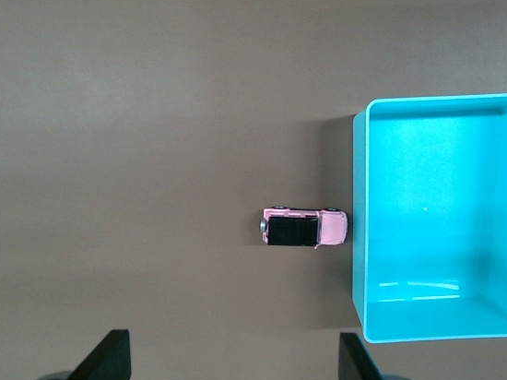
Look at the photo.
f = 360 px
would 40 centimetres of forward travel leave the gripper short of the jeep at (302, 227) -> No
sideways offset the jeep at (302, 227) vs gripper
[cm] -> 6.9 centimetres right
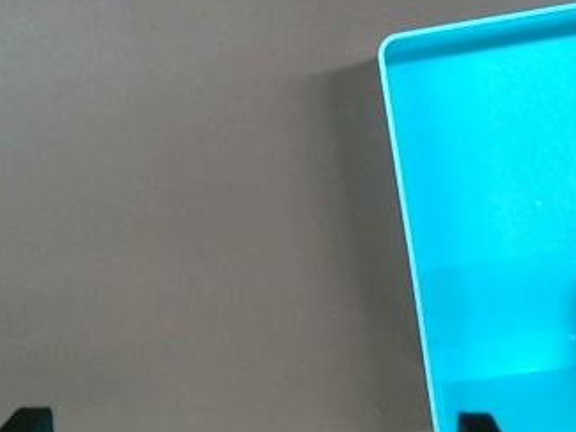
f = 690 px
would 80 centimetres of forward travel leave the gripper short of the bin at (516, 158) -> No
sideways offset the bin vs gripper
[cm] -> 17.9 centimetres right
